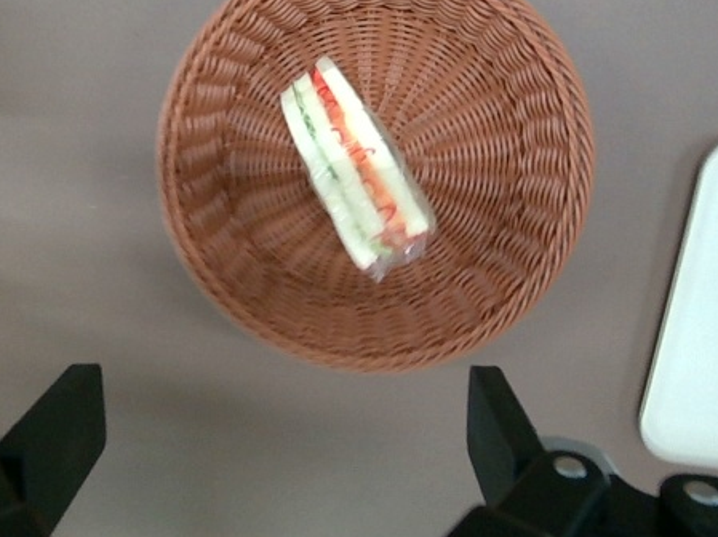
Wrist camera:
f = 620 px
**When resizing the outline of the sandwich to match the round reddish-brown basket at <509, 72>, would a scale factor above 1 be an error?**
no

**When grasped by the same hand, would the sandwich stick out less far from the fingers than the round reddish-brown basket at <509, 72>?**
yes

